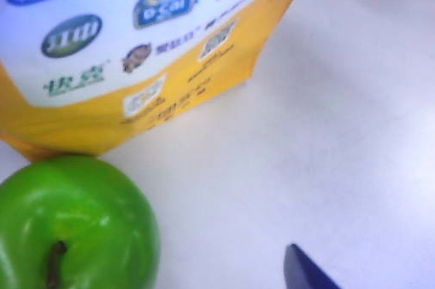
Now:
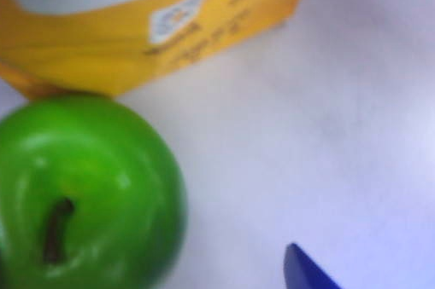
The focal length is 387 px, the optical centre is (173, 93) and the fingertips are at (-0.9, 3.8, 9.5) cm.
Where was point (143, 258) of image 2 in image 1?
[125, 283]
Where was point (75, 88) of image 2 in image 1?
[67, 149]
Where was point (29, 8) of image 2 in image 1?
[36, 104]
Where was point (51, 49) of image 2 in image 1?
[50, 125]
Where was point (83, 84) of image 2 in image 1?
[73, 147]
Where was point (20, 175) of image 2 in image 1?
[23, 223]
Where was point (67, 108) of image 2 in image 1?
[62, 168]
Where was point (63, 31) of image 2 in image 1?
[60, 115]
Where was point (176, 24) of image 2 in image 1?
[143, 102]
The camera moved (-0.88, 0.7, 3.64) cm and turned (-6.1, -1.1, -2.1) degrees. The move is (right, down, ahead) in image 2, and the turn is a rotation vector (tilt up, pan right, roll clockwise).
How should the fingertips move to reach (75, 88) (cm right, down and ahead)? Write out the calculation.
Match in image 1: (67, 149)
Lens distortion: small
With the camera's turn undone = (67, 149) rotated by (6.1, 1.1, 2.1) degrees = (75, 104)
Disparity in y = 104 - 88 = 16 px
Pixels from centre = 104 - 93 = 11 px
Depth = (focal length * move down - pixels from centre * move ahead) / disparity = (387 * 0.7 - 11 * 3.64) / 16 = (270.9 - 40.04) / 16 = 230.86 / 16 = 14.4 cm
Right of the camera = (x - centre x) * depth / focal length = (75 - 173) * 14.4 / 387 = -3.6 cm
Down from the camera = (y - centre y) * depth / focal length = (88 - 93) * 14.4 / 387 = -0.2 cm
From the fingertips = (right, down, depth) - fingertips = (-3.6, -0.2, 14.4) - (-0.9, 3.8, 9.5) = (-2.7, -4.0, 4.9) cm
If I closed now, would that point be between the fingertips? no
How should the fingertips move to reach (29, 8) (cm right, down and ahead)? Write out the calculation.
Match in image 1: (36, 104)
Lens distortion: small
With the camera's turn undone = (36, 104) rotated by (6.1, 1.1, 2.1) degrees = (44, 58)
Disparity in y = 58 - 8 = 50 px
Pixels from centre = 58 - 93 = -35 px
Depth = (focal length * move down - pixels from centre * move ahead) / disparity = (387 * 0.7 - (-35) * 3.64) / 50 = (270.9 - (-127.4)) / 50 = 398.3 / 50 = 8.0 cm
Right of the camera = (x - centre x) * depth / focal length = (29 - 173) * 8.0 / 387 = -3.0 cm
Down from the camera = (y - centre y) * depth / focal length = (8 - 93) * 8.0 / 387 = -1.8 cm
From the fingertips = (right, down, depth) - fingertips = (-3.0, -1.8, 8.0) - (-0.9, 3.8, 9.5) = (-2.1, -5.6, -1.5) cm
If I closed now, would that point be between the fingertips? no
